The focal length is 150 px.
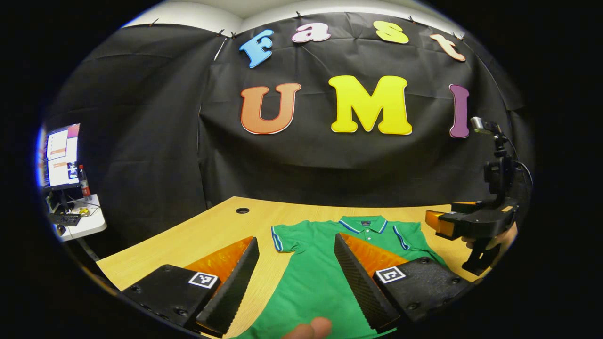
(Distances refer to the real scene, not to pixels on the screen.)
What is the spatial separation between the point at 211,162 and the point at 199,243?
503 mm

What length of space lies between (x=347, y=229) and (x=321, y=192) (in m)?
0.258

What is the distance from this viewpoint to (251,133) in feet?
2.084

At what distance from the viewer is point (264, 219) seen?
463mm

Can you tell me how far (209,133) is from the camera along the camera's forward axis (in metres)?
0.650

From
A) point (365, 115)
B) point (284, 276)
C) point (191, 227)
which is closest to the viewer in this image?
point (284, 276)

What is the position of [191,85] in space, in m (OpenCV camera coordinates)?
(-0.587, -0.522, 0.513)

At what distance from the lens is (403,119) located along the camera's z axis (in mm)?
464

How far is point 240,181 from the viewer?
27.29 inches

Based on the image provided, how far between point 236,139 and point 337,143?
0.457 meters

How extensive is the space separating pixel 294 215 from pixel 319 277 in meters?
0.282

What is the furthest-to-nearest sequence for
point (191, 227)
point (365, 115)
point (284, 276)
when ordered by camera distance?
point (365, 115)
point (191, 227)
point (284, 276)

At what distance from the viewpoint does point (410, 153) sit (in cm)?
49.0

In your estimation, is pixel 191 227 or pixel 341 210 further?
pixel 341 210

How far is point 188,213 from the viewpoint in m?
0.583

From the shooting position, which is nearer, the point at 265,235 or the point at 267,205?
the point at 265,235

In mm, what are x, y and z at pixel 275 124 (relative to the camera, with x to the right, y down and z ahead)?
(-112, -234, 612)

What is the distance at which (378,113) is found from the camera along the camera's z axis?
1.628 feet

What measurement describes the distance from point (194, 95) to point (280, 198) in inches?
30.41

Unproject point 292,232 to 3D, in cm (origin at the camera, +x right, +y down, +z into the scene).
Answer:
(-2.4, 18.5, 37.6)

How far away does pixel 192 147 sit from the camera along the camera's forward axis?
0.612 meters

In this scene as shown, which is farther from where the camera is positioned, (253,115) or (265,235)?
(253,115)

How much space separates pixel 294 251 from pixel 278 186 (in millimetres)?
391
